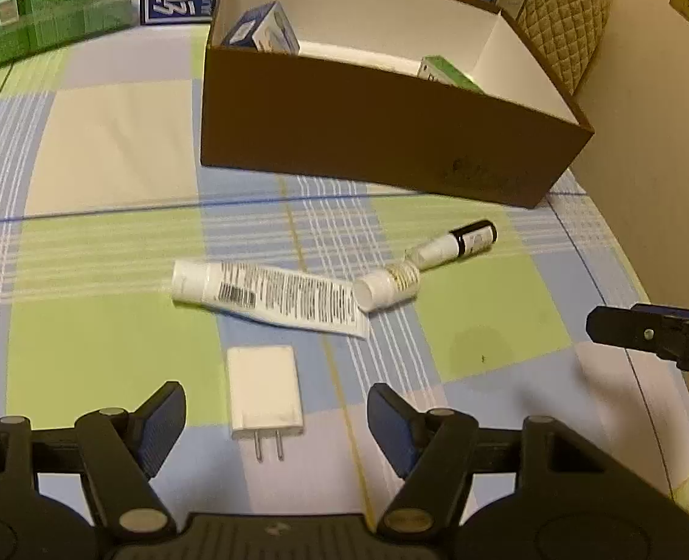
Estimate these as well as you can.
Q: Order the spot at <249, 293> and the spot at <65, 444> by distance to the camera: which is closest? Tell me briefly.
A: The closer one is the spot at <65, 444>.
Q: In this picture, how far from the camera is the spot at <545, 458>? Tell me briefly.
A: I'd say 7.7cm.
Q: Of the spot at <230, 266> and the spot at <276, 188>, which sits deeper in the scene? Tell me briefly.
A: Farther: the spot at <276, 188>
Q: If you measured from the camera, would the spot at <455, 461> or the spot at <117, 13> be closer? Tell me briefly.
A: The spot at <455, 461> is closer to the camera.
Q: Find the distance between the spot at <117, 13> and the spot at <455, 461>. Tell me briefly.
A: roughly 57.0cm
